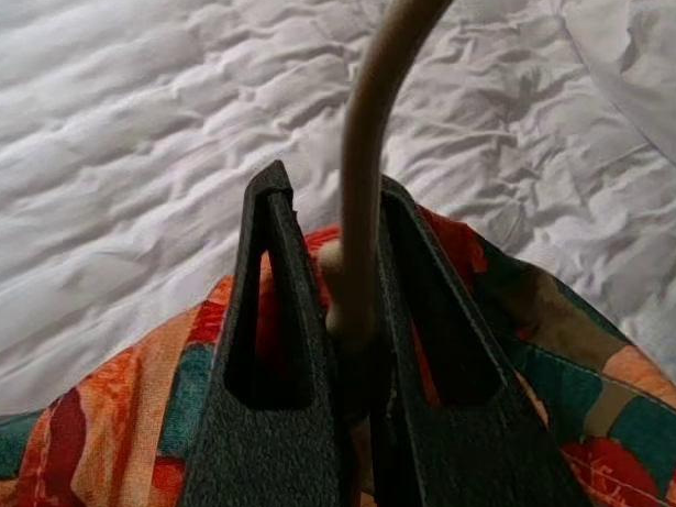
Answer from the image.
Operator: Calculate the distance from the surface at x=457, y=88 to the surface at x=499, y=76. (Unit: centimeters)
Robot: 6.8 centimeters.
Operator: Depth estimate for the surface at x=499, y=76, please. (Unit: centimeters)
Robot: 87.6 centimeters.
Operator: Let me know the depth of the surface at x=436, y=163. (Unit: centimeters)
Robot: 77.9 centimeters.
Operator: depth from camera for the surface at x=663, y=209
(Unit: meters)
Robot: 0.846 meters.
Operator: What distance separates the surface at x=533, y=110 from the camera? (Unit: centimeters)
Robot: 87.1 centimeters.
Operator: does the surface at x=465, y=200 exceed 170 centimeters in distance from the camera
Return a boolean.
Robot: False
